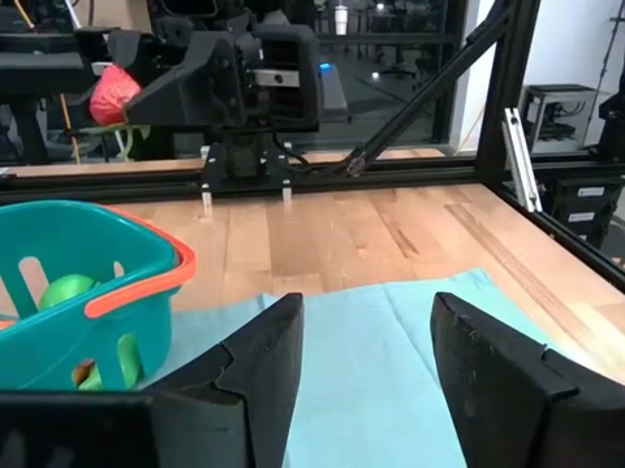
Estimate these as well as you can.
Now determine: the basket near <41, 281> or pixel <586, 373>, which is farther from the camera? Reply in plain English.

That would be the basket near <41, 281>.

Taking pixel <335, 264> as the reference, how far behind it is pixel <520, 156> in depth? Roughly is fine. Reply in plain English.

It's 124mm farther away.

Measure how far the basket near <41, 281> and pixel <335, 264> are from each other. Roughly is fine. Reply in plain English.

roughly 253mm

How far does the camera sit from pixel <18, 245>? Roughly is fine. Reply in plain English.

Somewhere near 324mm.

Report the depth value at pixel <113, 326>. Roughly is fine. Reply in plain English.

240mm or so.

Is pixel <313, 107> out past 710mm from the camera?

no

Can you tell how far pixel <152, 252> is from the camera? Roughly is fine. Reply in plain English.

It's about 295mm away.

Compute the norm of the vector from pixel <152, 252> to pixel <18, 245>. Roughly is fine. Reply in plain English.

Close to 114mm.

